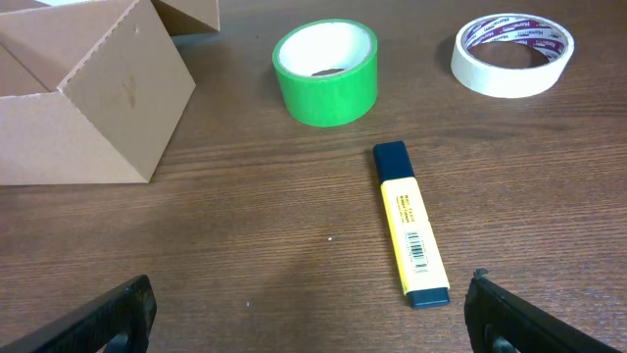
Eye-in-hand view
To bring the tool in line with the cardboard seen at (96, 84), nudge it left.
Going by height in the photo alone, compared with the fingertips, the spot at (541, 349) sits lower.
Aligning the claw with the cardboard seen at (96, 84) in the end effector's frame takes 15.3 cm to the left and 3.7 cm up.
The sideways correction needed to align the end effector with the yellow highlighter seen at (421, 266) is 6.4 cm to the right.
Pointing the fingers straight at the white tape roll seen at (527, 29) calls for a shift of 20.0 cm to the right and 7.3 cm up.
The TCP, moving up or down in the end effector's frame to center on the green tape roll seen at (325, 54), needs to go 5.0 cm up.
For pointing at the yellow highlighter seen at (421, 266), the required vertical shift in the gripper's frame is down.
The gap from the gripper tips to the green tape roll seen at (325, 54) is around 26.3 cm.
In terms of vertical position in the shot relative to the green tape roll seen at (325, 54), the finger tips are further down.
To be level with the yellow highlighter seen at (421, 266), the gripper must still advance 7.5 cm.
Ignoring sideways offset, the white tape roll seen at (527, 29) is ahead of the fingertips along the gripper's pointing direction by 25.2 cm.
